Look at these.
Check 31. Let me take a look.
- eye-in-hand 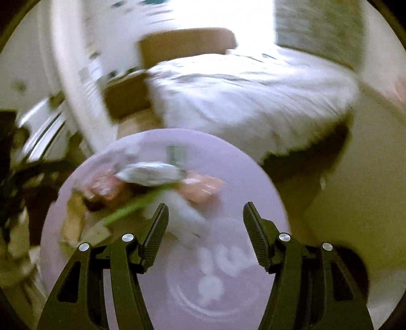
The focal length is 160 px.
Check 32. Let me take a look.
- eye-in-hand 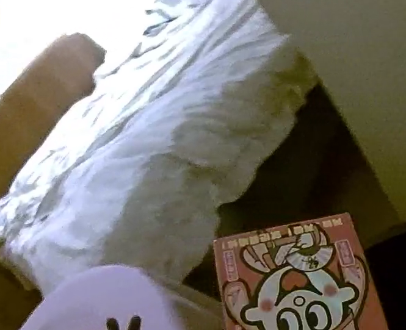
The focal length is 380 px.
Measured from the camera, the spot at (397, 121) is 0.528 meters away.
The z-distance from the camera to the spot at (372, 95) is 0.518 meters.
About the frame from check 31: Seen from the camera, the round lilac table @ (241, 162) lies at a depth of 0.324 meters.
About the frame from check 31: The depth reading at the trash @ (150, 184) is 0.240 meters.
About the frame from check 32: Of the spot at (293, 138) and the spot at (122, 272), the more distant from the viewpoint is the spot at (293, 138).
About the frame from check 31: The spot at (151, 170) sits 0.240 meters from the camera.
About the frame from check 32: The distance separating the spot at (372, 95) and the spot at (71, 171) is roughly 1.275 meters.
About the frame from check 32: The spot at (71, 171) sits 1.507 meters from the camera.
